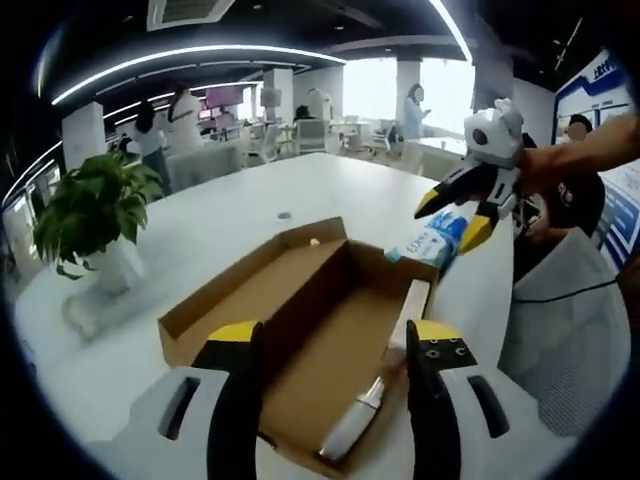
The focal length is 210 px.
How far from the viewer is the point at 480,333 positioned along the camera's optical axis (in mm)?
259

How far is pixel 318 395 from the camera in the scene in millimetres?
203

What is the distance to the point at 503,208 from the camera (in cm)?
17.2

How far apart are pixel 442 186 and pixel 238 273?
347 mm

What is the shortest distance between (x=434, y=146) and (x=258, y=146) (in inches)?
87.63

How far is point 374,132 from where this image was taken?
4107mm

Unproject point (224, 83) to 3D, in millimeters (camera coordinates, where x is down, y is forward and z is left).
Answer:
(-4447, 4591, 3118)

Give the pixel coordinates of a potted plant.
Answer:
(95,215)

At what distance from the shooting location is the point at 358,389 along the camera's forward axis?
0.688 feet

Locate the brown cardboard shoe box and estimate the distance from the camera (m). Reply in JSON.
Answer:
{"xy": [305, 290], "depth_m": 0.267}

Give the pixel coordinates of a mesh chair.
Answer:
[570,320]

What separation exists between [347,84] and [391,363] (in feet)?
19.45

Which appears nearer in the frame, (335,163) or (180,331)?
(180,331)

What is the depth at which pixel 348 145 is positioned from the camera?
4423mm

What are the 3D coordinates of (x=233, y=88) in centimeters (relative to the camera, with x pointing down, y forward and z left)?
(-225.2, 250.4, 149.3)

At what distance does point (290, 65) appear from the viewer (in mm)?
4650

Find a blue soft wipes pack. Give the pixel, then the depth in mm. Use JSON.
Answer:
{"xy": [435, 240], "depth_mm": 368}

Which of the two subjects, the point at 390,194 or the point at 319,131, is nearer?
the point at 390,194

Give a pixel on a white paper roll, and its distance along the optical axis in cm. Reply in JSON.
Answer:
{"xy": [375, 400], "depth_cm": 17.7}

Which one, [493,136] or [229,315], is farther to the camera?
[229,315]

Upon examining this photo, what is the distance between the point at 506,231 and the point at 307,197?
27.24 inches

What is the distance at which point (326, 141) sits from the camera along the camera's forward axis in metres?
3.05
